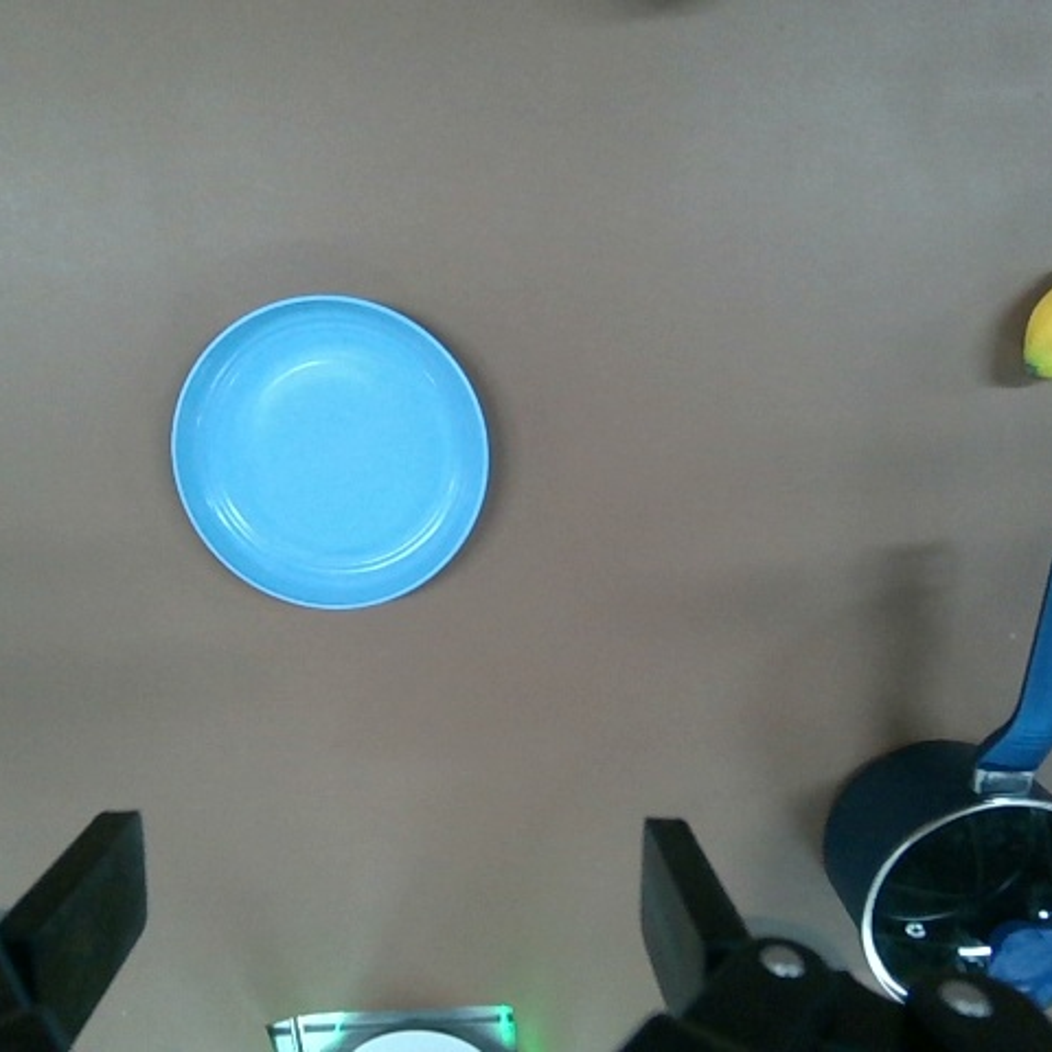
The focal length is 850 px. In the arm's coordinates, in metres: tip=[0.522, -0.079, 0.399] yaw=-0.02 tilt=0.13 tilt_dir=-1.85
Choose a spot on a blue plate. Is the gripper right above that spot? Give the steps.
Blue plate: at (332, 450)
Spot straight below the gripper: (453, 474)
Error right in the picture ≈ -0.078 m
Error up in the picture ≈ 0.015 m
Picture right, in the arm's axes = (cos(yaw), sin(yaw)) = (cos(-0.02), sin(-0.02)) = (1.000, -0.020)
Picture up, in the arm's axes = (-sin(yaw), cos(yaw)) = (0.020, 1.000)
Move = error right × picture right + error up × picture up = -0.078 × (1.000, -0.020) + 0.015 × (0.020, 1.000) = (-0.078, 0.017) m
Goal = tip + move = (0.522, -0.079) + (-0.078, 0.017) = (0.444, -0.062) m
Length of the move = √((-0.078)² + 0.017²) = 0.080 m
Lined up (within 0.02 m)? 0.080 ≥ 0.02, so no
